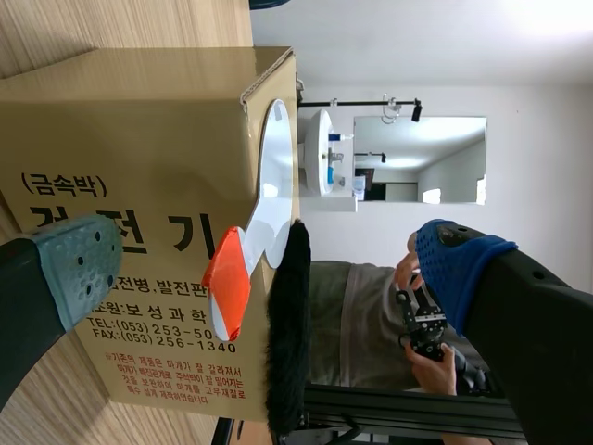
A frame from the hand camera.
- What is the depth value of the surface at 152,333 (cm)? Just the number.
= 17
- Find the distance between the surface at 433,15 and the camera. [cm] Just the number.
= 162
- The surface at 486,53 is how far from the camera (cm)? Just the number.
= 194
